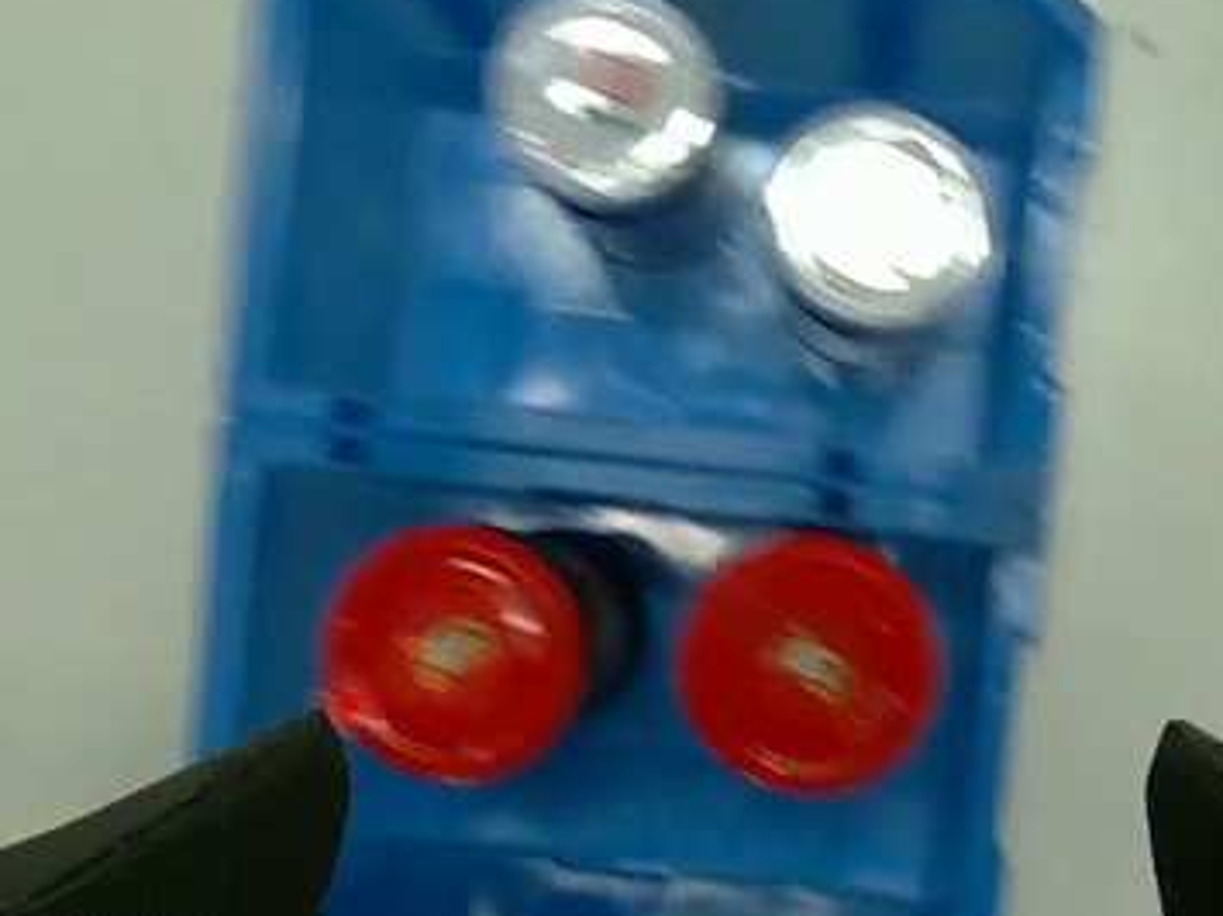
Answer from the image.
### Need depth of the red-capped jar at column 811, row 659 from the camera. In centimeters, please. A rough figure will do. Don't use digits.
Thirty-four centimetres

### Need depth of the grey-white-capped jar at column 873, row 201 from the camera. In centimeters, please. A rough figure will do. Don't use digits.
Thirty-eight centimetres

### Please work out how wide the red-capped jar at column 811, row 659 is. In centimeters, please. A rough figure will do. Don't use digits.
Seven centimetres

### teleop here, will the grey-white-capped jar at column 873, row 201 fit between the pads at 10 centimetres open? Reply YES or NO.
YES

